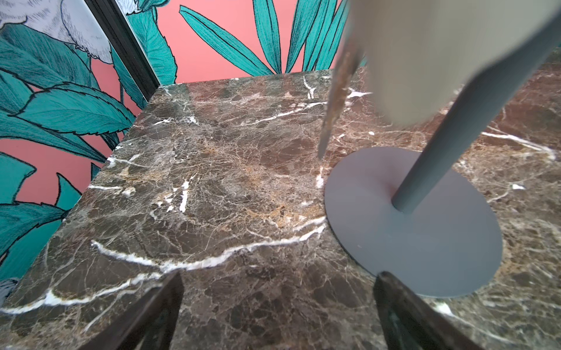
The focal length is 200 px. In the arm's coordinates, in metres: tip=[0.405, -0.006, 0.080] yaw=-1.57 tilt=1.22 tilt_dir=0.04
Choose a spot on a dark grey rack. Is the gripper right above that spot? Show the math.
Dark grey rack: pixel (413, 224)
Going straight down, the gripper lands at: (285, 308)
Offset right in the picture ~ 0.112 m
Offset up in the picture ~ 0.054 m
Picture right, in the arm's axes = (cos(yaw), sin(yaw)) = (cos(-1.57), sin(-1.57)) = (0.001, -1.000)
Picture up, in the arm's axes = (-sin(yaw), cos(yaw)) = (1.000, 0.001)
Move = offset right * picture right + offset up * picture up = 0.112 * (0.001, -1.000) + 0.054 * (1.000, 0.001) = (0.054, -0.112) m
New position = tip + move = (0.405, -0.006) + (0.054, -0.112) = (0.459, -0.118) m
Distance to move = sqrt(0.054**2 + (-0.112)**2) = 0.124 m
Lined up (within 0.02 m)? 0.124 >= 0.02, so no
